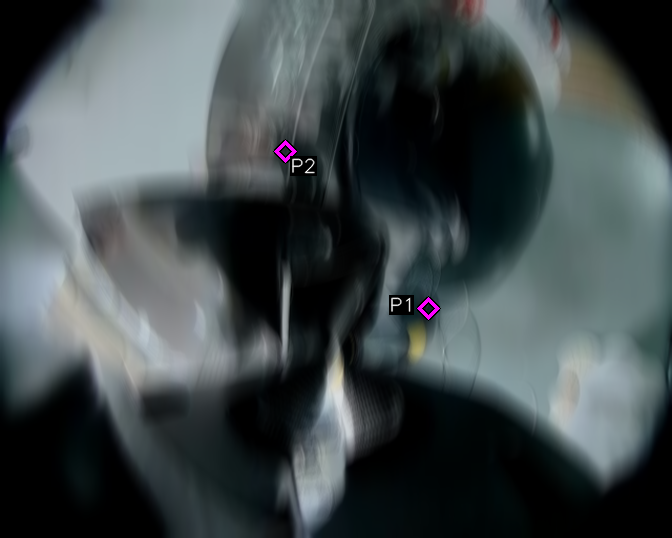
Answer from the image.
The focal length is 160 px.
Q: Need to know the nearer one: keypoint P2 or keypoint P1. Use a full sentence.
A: Looking at keypoint P2 and keypoint P1, what sits nearer the lens is keypoint P2.
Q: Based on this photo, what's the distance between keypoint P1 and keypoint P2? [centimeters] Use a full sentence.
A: The vector from keypoint P1 to keypoint P2 has a length of 92.3 centimetres.
